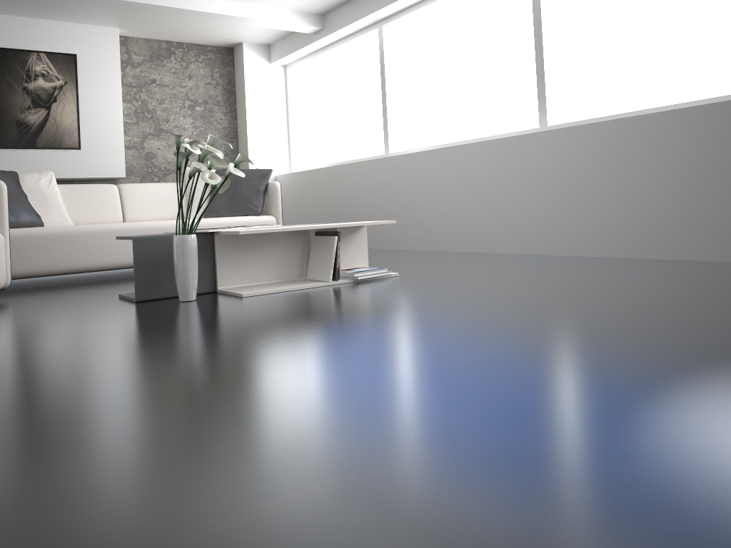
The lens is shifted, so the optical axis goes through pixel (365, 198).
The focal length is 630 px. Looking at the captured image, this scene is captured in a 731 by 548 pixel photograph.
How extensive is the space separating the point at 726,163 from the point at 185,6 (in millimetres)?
4708

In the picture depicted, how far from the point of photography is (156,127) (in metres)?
7.30

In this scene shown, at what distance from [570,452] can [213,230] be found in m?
2.45

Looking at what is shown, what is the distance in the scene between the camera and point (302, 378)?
1.47 metres

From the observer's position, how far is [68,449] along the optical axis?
3.56 feet

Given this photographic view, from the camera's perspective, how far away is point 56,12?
20.5ft

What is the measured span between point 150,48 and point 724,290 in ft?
21.5

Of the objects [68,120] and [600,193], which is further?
[68,120]

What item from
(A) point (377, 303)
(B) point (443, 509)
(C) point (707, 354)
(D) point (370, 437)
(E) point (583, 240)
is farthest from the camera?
(E) point (583, 240)

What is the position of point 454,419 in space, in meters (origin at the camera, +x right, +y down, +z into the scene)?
(0.16, 0.40, 1.13)

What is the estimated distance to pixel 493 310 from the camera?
2253mm

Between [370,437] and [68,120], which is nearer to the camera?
[370,437]

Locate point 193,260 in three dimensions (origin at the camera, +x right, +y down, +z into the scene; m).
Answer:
(-0.80, 0.29, 2.94)

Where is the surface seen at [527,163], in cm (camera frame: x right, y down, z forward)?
(117, -26, 453)

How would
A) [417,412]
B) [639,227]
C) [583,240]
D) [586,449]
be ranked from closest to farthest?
[586,449], [417,412], [639,227], [583,240]

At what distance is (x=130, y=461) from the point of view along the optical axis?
102 centimetres

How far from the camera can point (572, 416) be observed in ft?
3.66

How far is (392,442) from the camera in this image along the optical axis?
3.40 feet

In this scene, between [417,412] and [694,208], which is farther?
[694,208]

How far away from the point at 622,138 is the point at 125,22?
17.1 feet

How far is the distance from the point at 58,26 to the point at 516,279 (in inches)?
221

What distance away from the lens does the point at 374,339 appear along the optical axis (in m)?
1.87

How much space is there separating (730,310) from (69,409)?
194 cm
